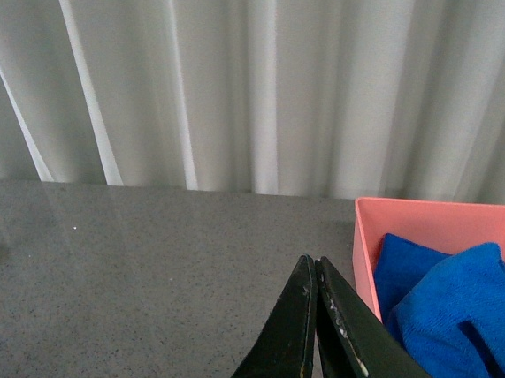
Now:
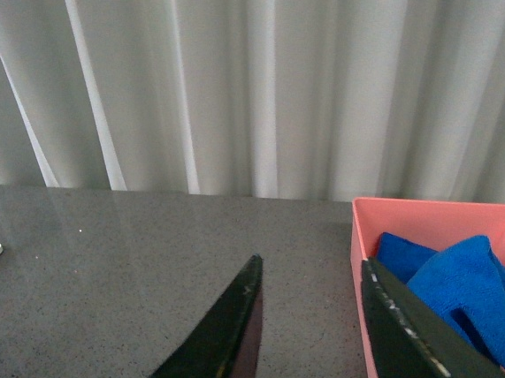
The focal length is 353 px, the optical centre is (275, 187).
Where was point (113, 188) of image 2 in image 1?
[109, 183]
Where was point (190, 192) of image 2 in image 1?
[188, 187]
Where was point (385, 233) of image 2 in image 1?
[388, 234]
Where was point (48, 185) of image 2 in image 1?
[42, 179]
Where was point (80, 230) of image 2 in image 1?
[75, 228]
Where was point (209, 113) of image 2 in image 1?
[207, 107]
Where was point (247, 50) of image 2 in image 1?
[247, 42]
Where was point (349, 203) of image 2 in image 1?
[351, 201]
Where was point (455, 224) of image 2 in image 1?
[460, 226]
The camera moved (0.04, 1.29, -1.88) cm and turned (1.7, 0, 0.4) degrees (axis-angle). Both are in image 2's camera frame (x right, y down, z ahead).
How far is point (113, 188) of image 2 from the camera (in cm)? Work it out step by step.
Match in image 1: (109, 183)
Lens distortion: small
With the camera's turn undone = (109, 183) rotated by (-1.7, 0, -0.4) degrees = (109, 195)
Shift in y = 195 - 188 = 7 px, too small to triangulate
Depth by eye ≈ 74.0 cm
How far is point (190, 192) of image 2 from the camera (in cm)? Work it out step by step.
Match in image 1: (188, 187)
Lens distortion: small
With the camera's turn undone = (188, 187) rotated by (-1.7, 0, -0.4) degrees = (188, 198)
Shift in y = 198 - 192 = 6 px, too small to triangulate
Depth by eye ≈ 73.5 cm
